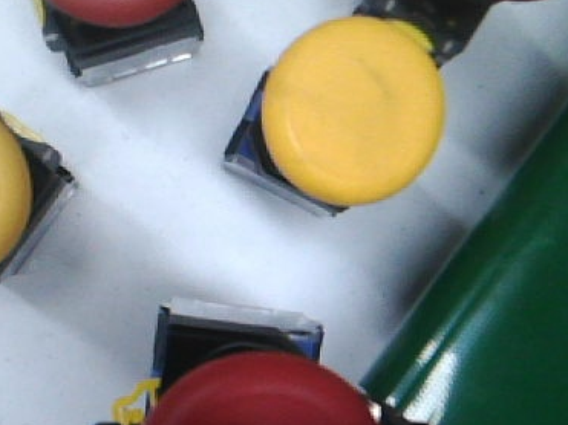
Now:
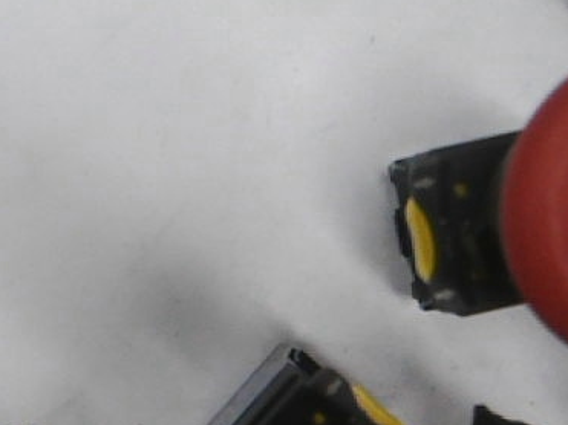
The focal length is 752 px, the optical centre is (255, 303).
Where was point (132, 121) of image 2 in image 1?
out of view
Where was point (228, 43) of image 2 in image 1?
out of view
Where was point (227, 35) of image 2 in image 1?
out of view
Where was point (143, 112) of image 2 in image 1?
out of view
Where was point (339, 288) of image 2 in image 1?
[31, 81]
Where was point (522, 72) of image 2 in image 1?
out of view
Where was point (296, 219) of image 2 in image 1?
out of view
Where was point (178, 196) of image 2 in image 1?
out of view
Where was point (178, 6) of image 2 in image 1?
out of view
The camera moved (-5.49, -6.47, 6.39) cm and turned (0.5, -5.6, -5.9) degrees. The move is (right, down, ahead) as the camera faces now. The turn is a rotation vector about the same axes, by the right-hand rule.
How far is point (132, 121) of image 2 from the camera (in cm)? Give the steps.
Match in image 1: out of view, so can't triangulate
Estimated depth ~ 15.9 cm
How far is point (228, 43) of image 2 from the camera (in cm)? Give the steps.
Match in image 1: out of view, so can't triangulate
Estimated depth ~ 15.8 cm
